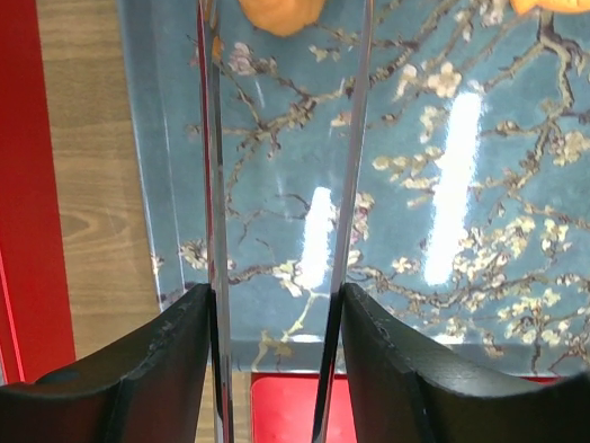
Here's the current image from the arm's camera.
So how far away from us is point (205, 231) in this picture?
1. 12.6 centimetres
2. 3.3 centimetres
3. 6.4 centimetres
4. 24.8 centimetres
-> 4
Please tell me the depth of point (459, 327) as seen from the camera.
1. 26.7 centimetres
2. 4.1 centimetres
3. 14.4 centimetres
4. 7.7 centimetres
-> 1
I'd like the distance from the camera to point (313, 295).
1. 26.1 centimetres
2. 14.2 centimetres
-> 1
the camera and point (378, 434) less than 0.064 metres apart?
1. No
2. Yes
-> 1
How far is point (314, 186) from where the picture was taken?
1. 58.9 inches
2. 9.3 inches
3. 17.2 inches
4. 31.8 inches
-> 2
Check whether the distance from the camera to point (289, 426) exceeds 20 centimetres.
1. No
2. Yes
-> 2
